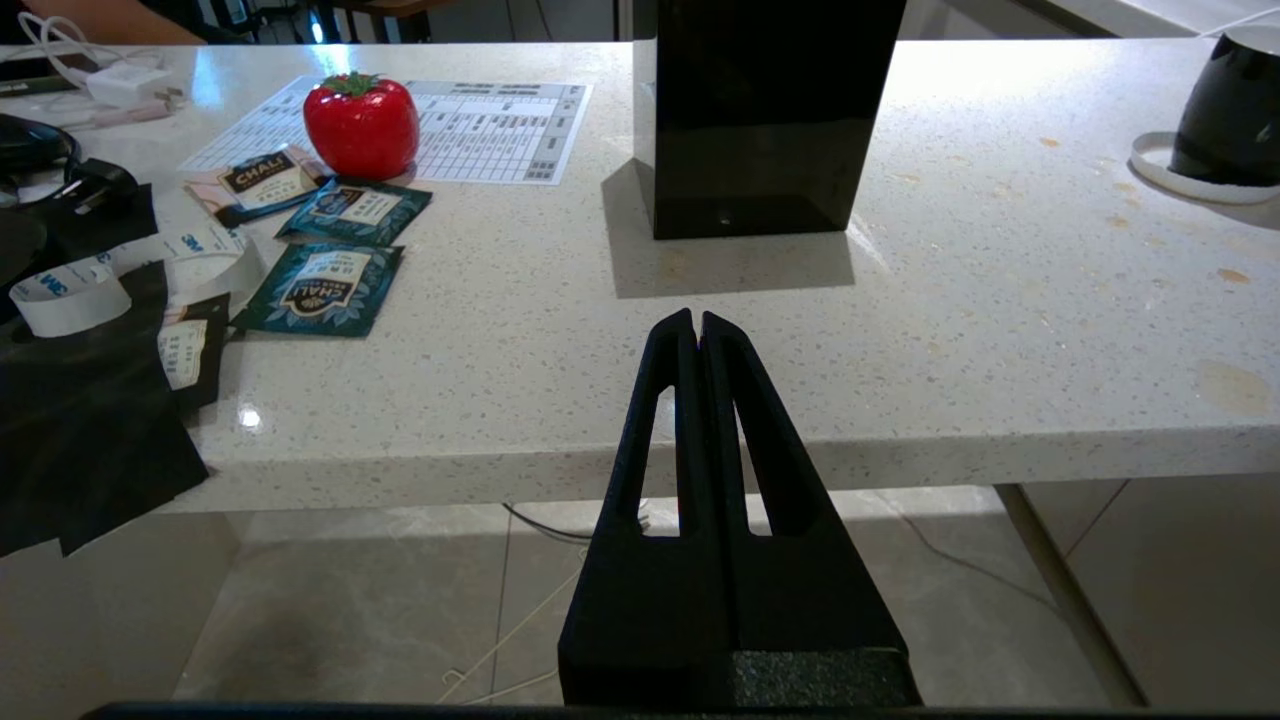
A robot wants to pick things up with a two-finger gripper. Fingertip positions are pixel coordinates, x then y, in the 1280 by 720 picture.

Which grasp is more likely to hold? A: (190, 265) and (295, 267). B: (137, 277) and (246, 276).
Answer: A

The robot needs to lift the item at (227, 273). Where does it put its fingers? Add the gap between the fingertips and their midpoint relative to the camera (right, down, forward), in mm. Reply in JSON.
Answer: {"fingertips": [[209, 262], [280, 257]], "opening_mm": 41, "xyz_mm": [-239, -67, 390]}

